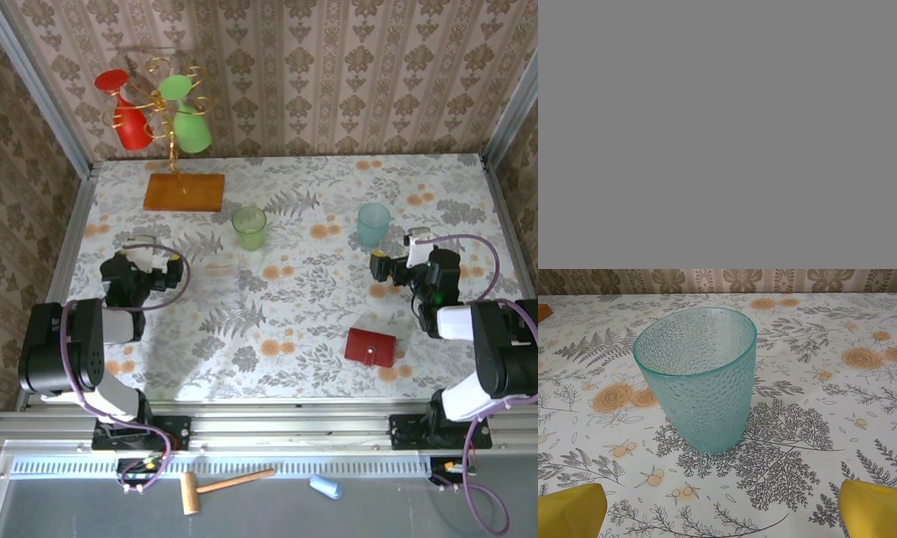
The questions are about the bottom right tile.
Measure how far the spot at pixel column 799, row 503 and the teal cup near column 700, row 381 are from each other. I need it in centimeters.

about 11.5 centimeters

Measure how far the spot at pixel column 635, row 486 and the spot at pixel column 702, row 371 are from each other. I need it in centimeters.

about 10.9 centimeters

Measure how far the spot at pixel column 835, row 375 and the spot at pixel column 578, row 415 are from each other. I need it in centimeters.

about 27.7 centimeters

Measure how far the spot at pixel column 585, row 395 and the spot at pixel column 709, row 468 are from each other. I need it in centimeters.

about 18.0 centimeters

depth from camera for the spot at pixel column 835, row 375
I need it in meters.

about 0.246 meters

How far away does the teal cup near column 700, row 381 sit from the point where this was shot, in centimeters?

about 12.1 centimeters

